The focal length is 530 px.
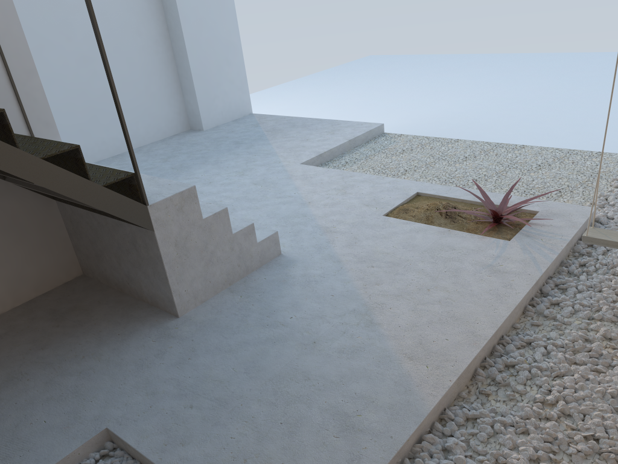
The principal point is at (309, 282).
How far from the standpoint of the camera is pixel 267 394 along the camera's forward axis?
2.56 meters

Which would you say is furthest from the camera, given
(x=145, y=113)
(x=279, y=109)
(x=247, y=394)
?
(x=279, y=109)

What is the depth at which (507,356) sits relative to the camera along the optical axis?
8.96 feet

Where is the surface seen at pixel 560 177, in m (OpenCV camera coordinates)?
(2.25, -0.94, 4.76)

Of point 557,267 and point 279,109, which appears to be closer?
point 557,267

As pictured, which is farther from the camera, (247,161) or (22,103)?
(247,161)

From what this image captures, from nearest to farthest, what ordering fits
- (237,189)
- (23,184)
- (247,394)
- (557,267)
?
(247,394)
(23,184)
(557,267)
(237,189)

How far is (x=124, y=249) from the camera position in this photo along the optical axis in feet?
10.8

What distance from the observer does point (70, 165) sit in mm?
2682

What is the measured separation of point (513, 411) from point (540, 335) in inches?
24.7

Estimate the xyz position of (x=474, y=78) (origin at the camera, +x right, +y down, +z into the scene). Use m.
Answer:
(3.73, -4.61, 12.04)

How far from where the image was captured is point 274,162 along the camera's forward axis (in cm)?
576

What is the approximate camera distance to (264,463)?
7.19ft

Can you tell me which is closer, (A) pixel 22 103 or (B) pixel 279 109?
(A) pixel 22 103

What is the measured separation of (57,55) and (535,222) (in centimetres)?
538

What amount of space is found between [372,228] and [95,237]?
1.96m

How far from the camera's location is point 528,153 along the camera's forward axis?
5391 mm

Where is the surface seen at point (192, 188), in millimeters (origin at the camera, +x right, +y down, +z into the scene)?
(-673, -545, 3086)

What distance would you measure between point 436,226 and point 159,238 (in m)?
2.02

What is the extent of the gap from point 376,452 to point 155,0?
6.59 metres

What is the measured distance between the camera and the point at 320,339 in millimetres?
2885

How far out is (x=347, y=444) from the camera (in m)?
2.23

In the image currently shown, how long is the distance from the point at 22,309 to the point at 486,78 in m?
11.2
